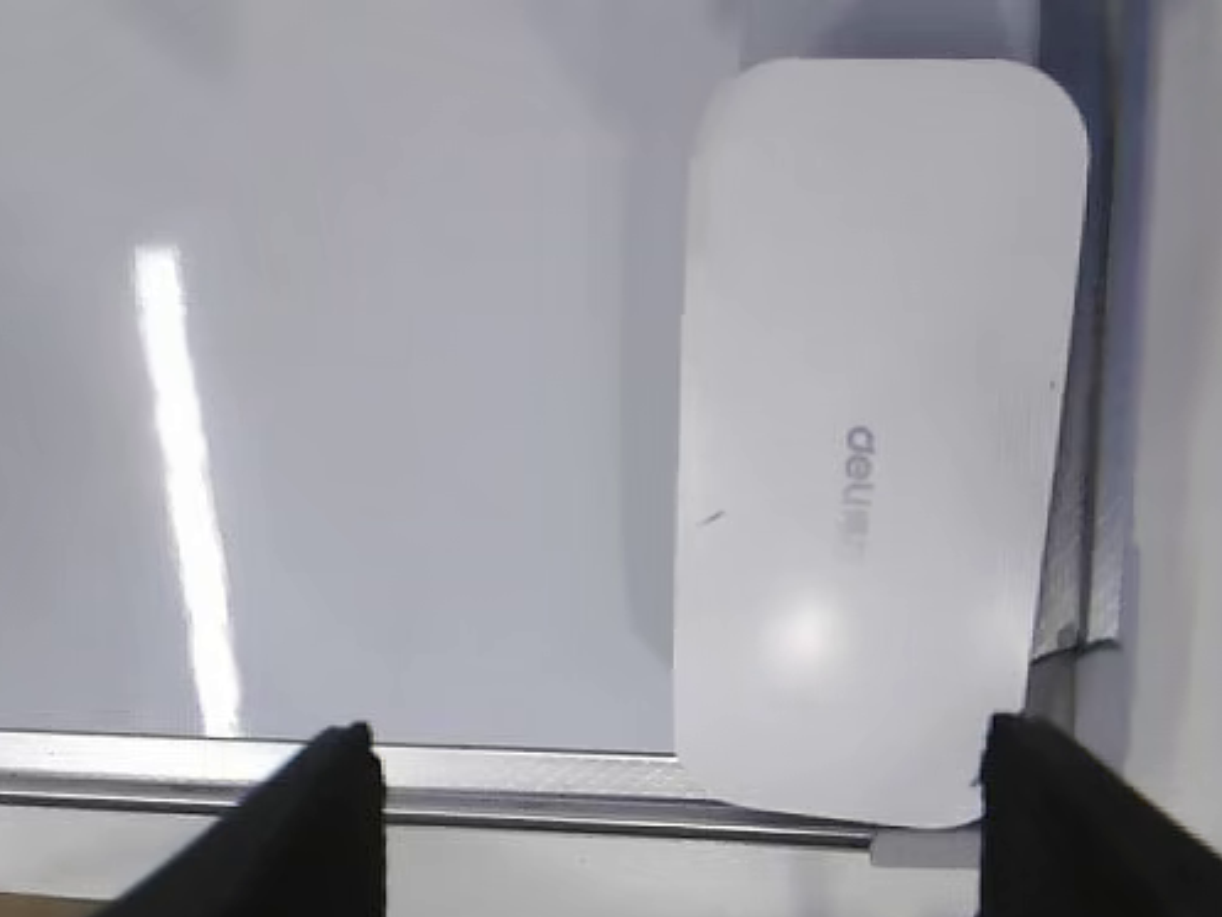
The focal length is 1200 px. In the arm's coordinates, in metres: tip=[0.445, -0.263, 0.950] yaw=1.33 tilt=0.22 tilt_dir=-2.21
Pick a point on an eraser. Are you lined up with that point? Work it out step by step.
Eraser: pixel (879, 468)
Going straight down, the gripper lands at: (775, 511)
Gap right in the picture ~ 0.017 m
Gap up in the picture ~ 0.008 m
Picture right, in the arm's axes = (cos(yaw), sin(yaw)) = (cos(1.33), sin(1.33)) = (0.238, 0.971)
Picture up, in the arm's axes = (-sin(yaw), cos(yaw)) = (-0.971, 0.238)
Move = gap right * picture right + gap up * picture up = 0.017 * (0.238, 0.971) + 0.008 * (-0.971, 0.238) = (-0.004, 0.018) m
Target = tip + move = (0.445, -0.263) + (-0.004, 0.018) = (0.441, -0.245) m
Length of the move = sqrt((-0.004)**2 + 0.018**2) = 0.018 m
Lined up (within 0.02 m)? 0.018 < 0.02, so yes
